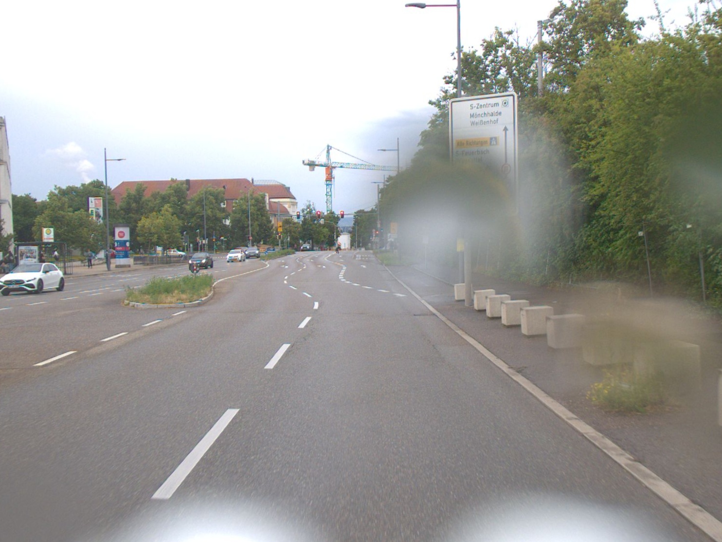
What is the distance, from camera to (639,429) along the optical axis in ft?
21.7

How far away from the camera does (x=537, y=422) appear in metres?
7.28

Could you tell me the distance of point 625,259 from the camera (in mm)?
21117

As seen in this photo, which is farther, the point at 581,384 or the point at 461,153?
the point at 461,153

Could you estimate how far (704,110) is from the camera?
15573 millimetres

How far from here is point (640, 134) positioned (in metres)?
17.6

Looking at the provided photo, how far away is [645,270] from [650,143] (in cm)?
355

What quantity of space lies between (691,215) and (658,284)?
17.3 ft

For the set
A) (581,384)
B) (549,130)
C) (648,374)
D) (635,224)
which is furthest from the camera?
(549,130)

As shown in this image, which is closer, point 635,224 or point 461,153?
point 635,224

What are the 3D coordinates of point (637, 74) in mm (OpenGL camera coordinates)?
(6677, 4522, -18761)

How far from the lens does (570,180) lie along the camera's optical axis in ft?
86.6

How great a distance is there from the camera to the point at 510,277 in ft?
112

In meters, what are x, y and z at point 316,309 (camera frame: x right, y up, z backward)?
(-1.18, -0.98, -20.95)

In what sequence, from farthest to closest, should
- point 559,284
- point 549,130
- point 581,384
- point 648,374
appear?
point 559,284
point 549,130
point 581,384
point 648,374

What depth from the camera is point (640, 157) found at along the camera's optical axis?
17.9 m

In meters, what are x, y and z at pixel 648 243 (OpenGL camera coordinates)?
(7.04, 0.63, -19.10)

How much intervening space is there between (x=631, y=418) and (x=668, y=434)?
76 cm

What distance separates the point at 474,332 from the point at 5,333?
9.18m

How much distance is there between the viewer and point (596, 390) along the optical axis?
325 inches

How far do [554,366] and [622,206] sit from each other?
31.4 ft

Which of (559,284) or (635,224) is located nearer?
(635,224)

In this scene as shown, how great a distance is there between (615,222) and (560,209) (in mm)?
1755
